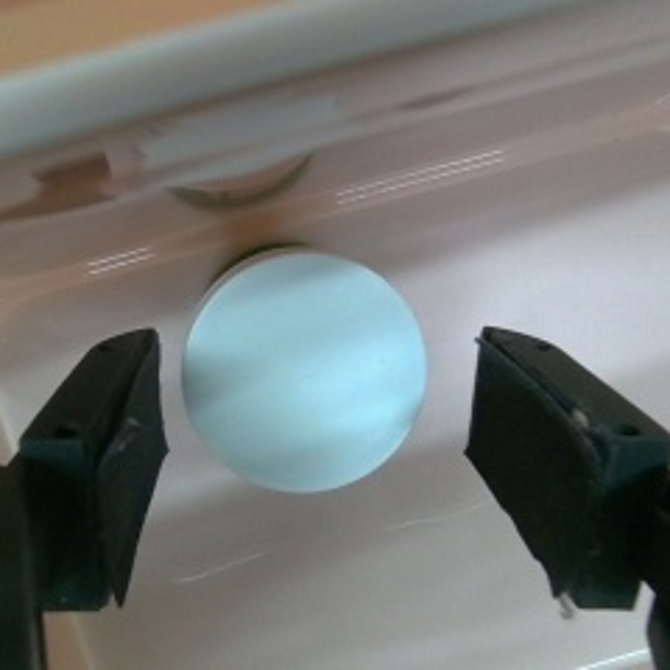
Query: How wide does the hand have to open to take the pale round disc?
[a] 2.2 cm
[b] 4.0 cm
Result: [b]
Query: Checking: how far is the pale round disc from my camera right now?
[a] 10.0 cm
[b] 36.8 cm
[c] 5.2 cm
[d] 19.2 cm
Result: [a]
